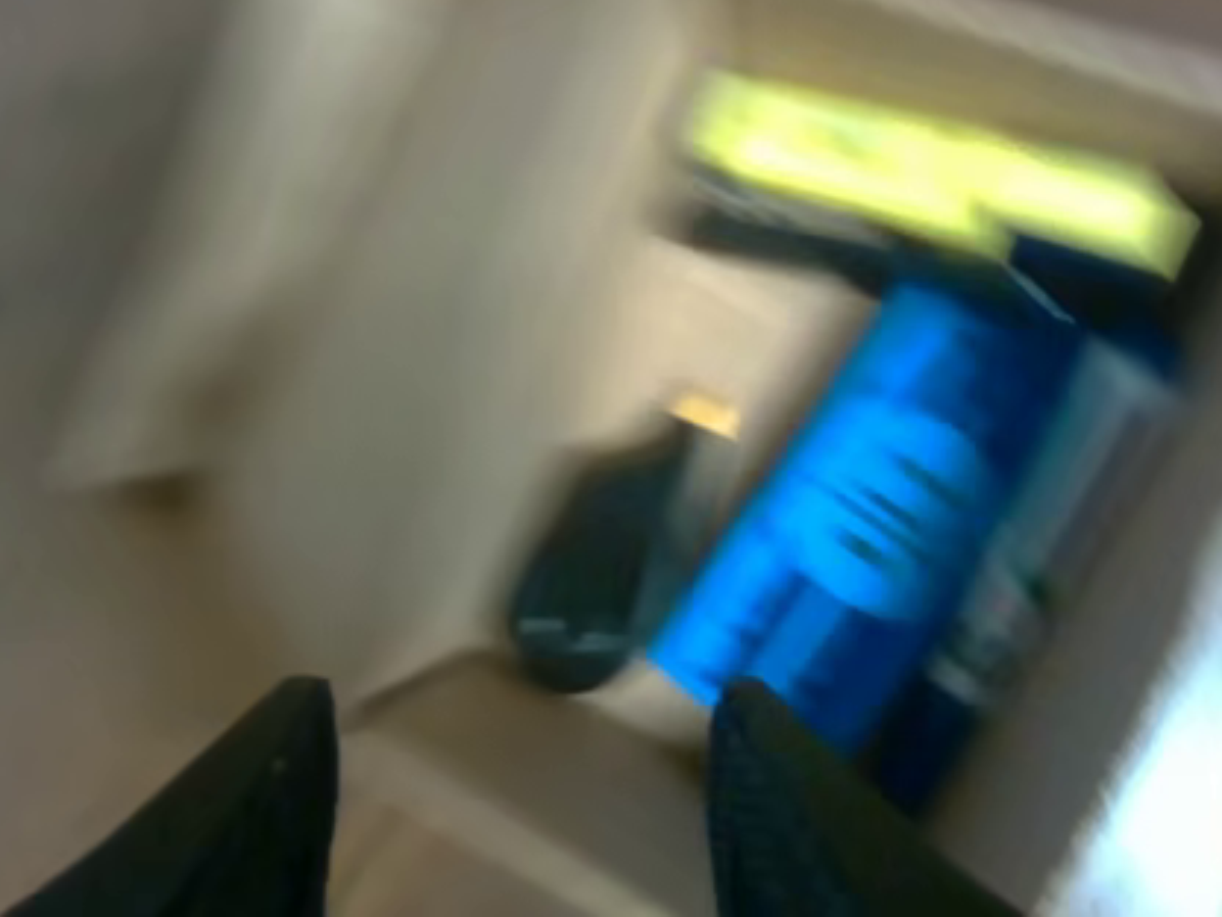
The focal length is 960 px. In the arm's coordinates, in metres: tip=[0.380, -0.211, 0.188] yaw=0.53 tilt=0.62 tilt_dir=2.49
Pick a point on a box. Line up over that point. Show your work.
Box: pixel (468, 354)
Where the gripper would land: (682, 579)
Error right in the image ≈ -0.067 m
Error up in the image ≈ 0.069 m
Image right, in the arm's axes = (cos(yaw), sin(yaw)) = (cos(0.53), sin(0.53)) = (0.863, 0.506)
Image up, in the arm's axes = (-sin(yaw), cos(yaw)) = (-0.506, 0.863)
Move = error right × image right + error up × image up = -0.067 × (0.863, 0.506) + 0.069 × (-0.506, 0.863) = (-0.093, 0.026) m
Target = tip + move = (0.380, -0.211) + (-0.093, 0.026) = (0.287, -0.185) m
Distance to move = √((-0.093)² + 0.026²) = 0.097 m
Already lined up (within 0.02 m)? 0.097 ≥ 0.02, so no
